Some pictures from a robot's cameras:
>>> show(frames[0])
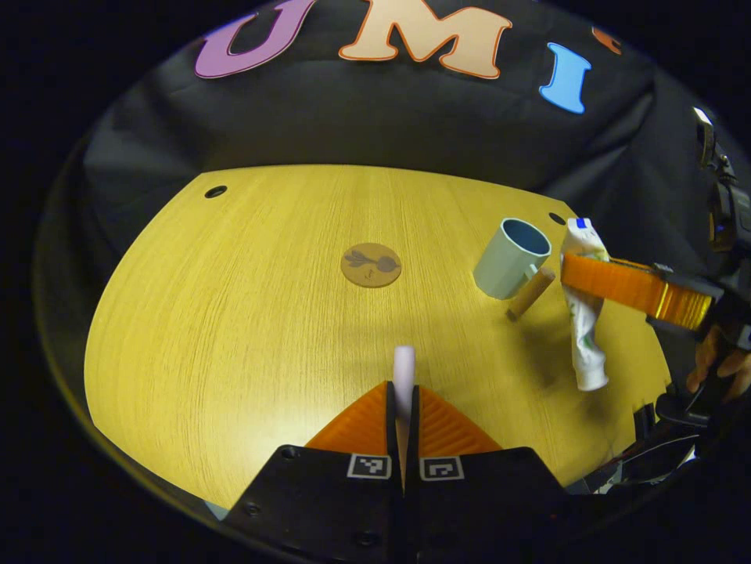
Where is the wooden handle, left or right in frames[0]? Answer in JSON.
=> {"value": "right"}
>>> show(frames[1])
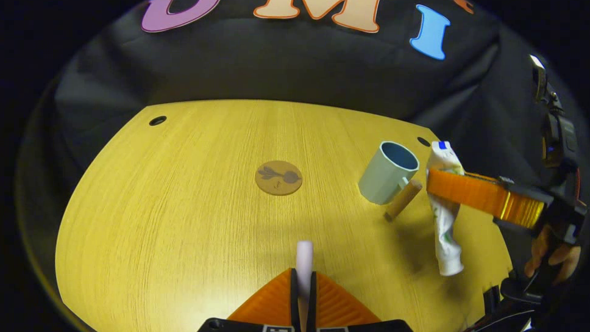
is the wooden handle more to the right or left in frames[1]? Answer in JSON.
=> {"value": "right"}
